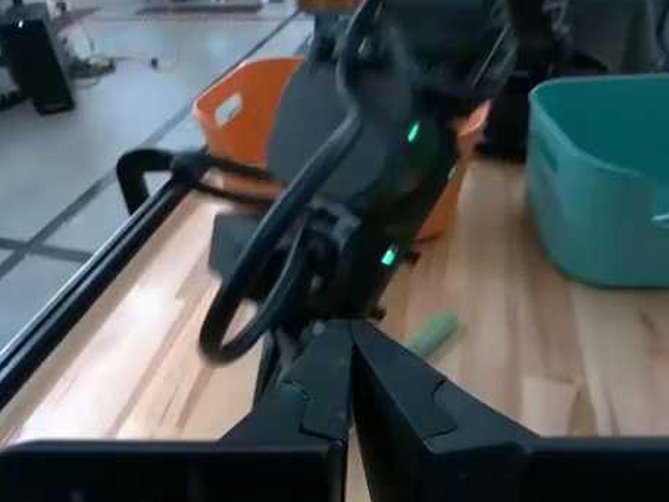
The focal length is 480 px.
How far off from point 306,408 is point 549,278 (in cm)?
41.6

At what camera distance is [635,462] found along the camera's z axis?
3.6 centimetres

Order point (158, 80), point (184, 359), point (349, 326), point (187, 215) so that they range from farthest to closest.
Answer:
1. point (158, 80)
2. point (187, 215)
3. point (184, 359)
4. point (349, 326)

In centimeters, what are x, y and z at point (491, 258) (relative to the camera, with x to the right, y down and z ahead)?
(14.7, 0.7, 45.7)

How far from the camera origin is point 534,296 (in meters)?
0.416

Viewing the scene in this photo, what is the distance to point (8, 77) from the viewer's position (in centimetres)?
345.8

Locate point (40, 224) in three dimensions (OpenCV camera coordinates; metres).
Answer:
(-1.349, -0.122, 2.101)

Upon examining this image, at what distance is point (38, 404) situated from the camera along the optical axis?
339 millimetres

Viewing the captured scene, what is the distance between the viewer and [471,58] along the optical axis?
0.804 ft

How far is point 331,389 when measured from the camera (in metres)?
0.071

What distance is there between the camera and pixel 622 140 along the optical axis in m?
0.497

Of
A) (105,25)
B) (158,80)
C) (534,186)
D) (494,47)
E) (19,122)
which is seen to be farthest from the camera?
(105,25)

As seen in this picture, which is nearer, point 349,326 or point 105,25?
point 349,326

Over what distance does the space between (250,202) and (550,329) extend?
10.49 inches

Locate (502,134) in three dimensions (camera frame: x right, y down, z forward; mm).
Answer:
(205, -143, 599)

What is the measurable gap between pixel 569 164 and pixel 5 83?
13.765 ft

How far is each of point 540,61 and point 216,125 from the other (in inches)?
13.92

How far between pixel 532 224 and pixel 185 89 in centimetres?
336.3

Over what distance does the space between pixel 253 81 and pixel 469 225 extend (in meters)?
0.298

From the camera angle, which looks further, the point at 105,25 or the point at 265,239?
the point at 105,25

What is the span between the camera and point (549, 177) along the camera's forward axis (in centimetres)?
41.5

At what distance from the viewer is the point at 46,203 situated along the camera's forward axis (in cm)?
223.9

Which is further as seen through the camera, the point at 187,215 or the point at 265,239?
the point at 187,215
